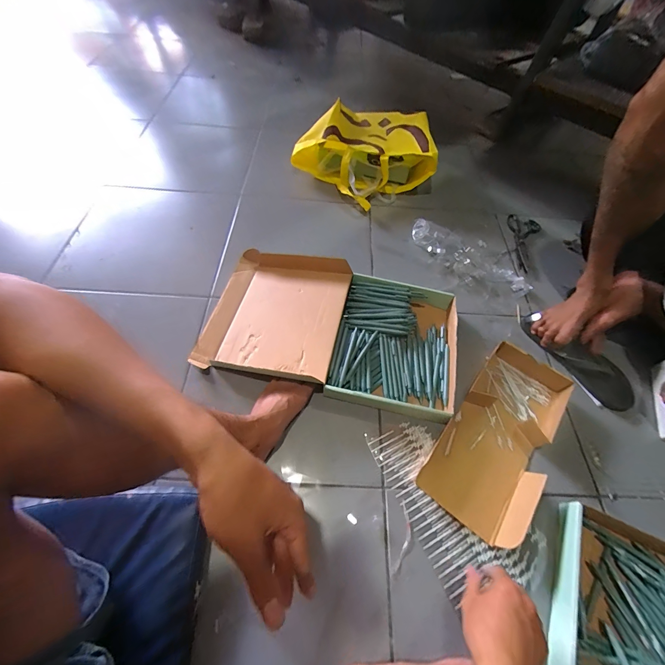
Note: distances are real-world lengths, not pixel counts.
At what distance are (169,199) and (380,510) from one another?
990 millimetres

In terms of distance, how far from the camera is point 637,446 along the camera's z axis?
643mm

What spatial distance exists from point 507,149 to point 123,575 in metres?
1.572

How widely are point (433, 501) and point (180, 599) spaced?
1.358 ft

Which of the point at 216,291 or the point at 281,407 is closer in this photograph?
the point at 281,407

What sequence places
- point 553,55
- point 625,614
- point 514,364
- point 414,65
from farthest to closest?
1. point 414,65
2. point 553,55
3. point 514,364
4. point 625,614

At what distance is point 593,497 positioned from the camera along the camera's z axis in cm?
58.2

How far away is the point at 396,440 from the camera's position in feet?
2.017

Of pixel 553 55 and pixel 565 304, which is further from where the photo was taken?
pixel 553 55

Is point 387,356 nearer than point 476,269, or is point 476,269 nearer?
point 387,356

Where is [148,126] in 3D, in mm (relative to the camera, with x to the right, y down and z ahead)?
(-694, -777, 1194)

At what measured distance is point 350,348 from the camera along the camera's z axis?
0.676 m

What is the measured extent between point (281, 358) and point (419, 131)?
94.3cm

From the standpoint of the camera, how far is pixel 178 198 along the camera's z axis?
95.3 centimetres

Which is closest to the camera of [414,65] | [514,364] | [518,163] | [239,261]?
[514,364]

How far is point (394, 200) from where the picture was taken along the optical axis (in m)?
1.004

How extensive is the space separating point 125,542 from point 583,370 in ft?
2.985

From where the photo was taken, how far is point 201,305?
30.03 inches

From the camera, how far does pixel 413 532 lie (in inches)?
21.08

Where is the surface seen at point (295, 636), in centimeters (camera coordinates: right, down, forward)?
(-5.3, 43.1, 44.8)

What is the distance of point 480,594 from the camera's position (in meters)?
0.389

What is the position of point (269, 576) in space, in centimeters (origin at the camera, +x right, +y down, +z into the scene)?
(-4.7, 18.5, 23.9)

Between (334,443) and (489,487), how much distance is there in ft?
0.961
